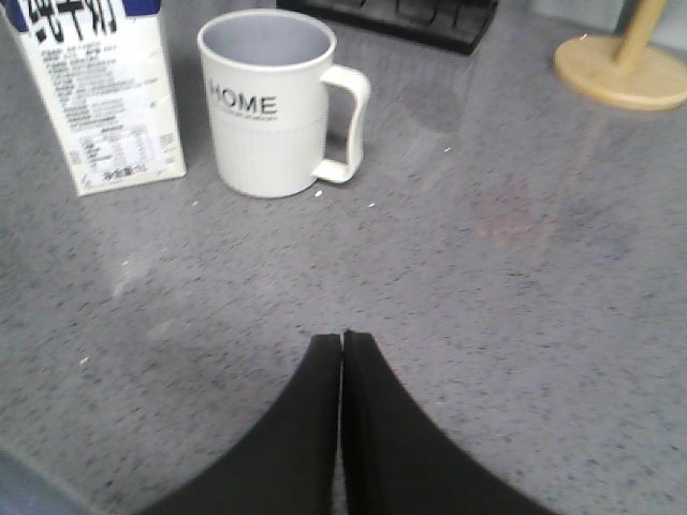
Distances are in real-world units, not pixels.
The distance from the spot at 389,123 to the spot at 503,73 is 0.16 m.
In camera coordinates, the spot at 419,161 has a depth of 0.41 m.
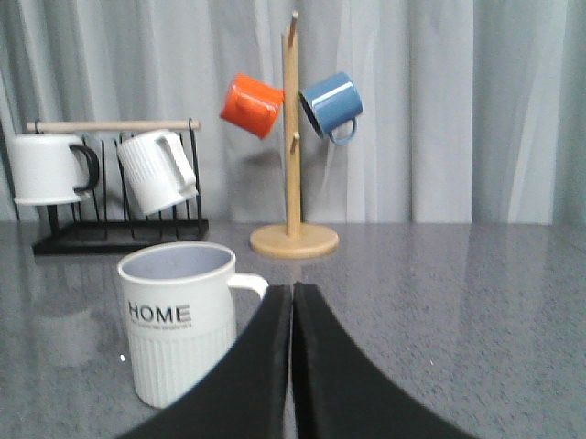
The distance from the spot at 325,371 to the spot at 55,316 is 0.45 m.
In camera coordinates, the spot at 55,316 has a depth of 0.45 m.
